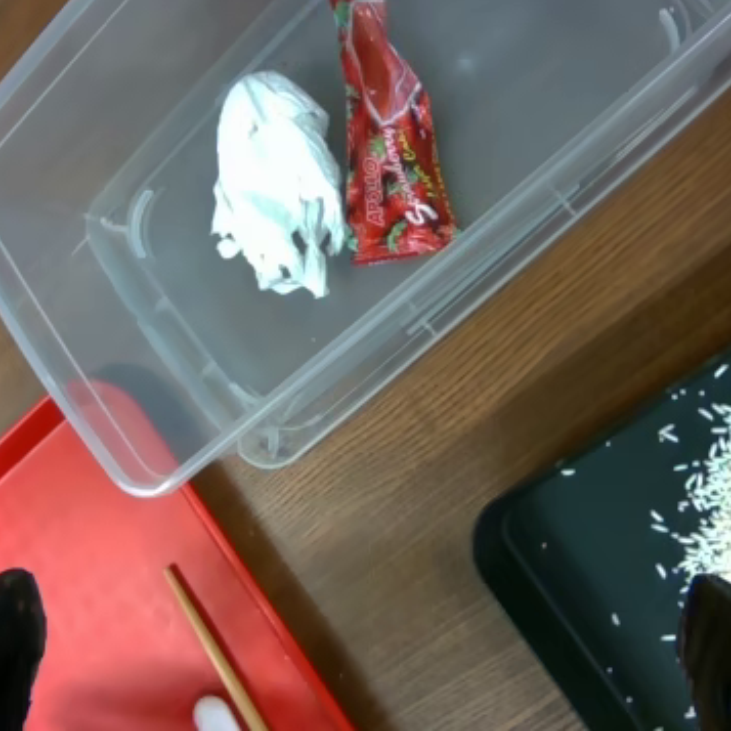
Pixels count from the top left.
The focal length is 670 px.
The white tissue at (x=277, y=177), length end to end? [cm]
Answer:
Tip to tip, the white tissue at (x=277, y=177) measures about 10.1 cm.
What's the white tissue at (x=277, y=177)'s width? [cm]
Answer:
The real-world width of the white tissue at (x=277, y=177) is close to 6.1 cm.
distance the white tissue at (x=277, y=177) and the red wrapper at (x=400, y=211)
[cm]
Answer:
From the white tissue at (x=277, y=177) to the red wrapper at (x=400, y=211) it is 6.2 cm.
